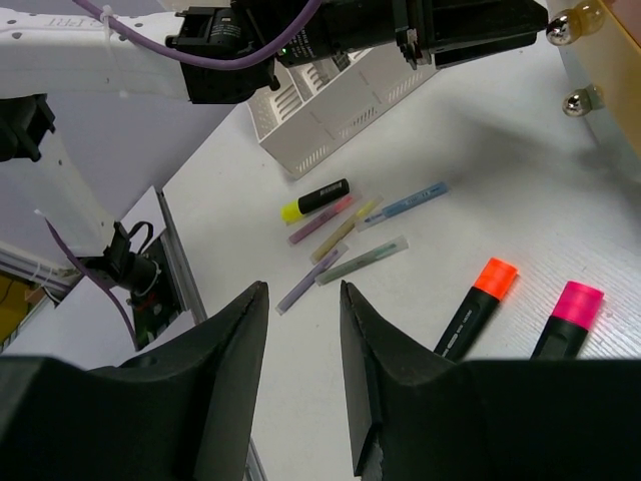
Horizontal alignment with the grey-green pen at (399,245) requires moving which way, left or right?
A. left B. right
B

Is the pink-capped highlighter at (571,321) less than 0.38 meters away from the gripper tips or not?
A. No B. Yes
B

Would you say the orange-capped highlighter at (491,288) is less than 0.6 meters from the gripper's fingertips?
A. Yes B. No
A

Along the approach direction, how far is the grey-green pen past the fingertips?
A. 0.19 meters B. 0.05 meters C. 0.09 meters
A

